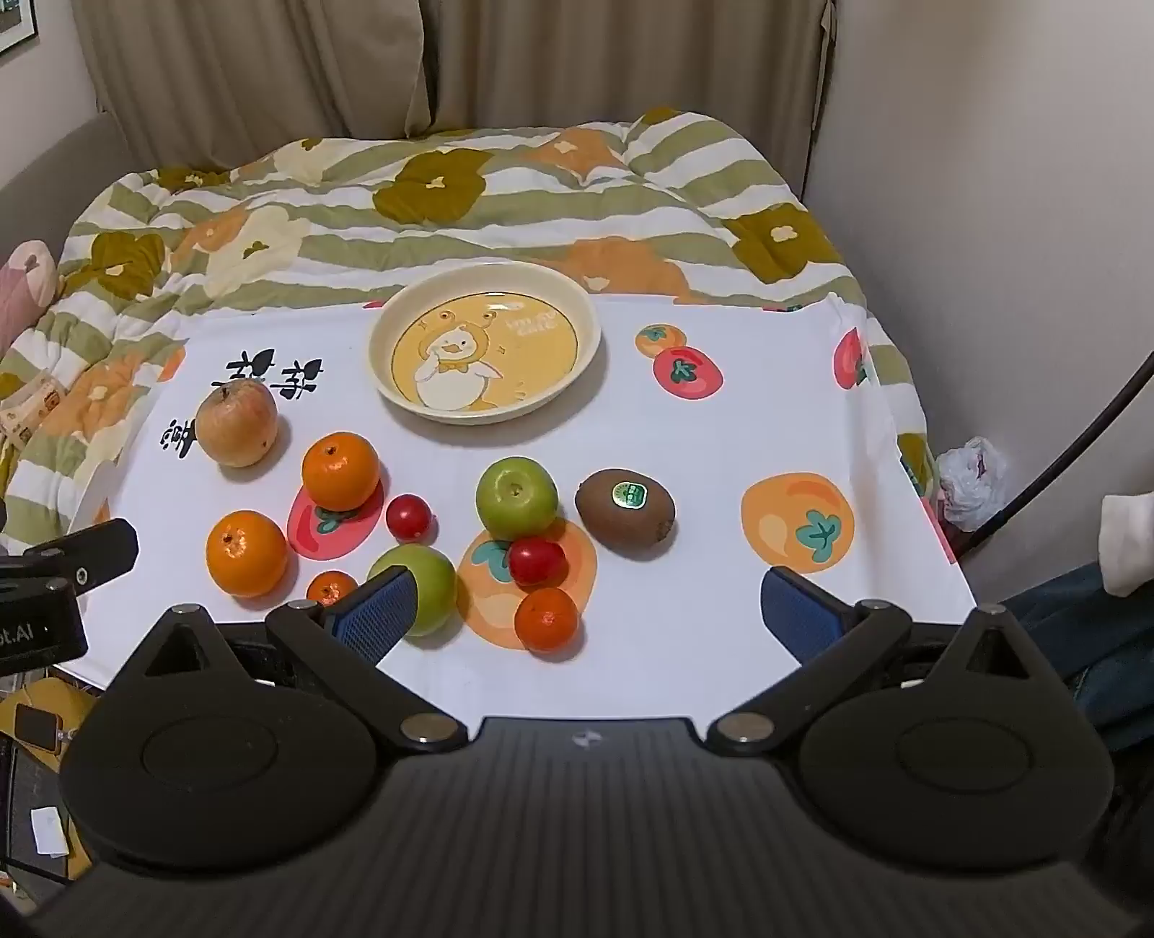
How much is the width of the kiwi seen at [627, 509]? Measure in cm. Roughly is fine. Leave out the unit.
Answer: 7
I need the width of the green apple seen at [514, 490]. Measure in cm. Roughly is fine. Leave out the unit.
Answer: 5
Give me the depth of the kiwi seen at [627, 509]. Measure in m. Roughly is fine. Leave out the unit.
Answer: 0.33
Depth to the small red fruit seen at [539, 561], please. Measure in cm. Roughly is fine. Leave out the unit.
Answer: 32
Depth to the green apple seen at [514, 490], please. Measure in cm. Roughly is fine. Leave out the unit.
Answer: 33
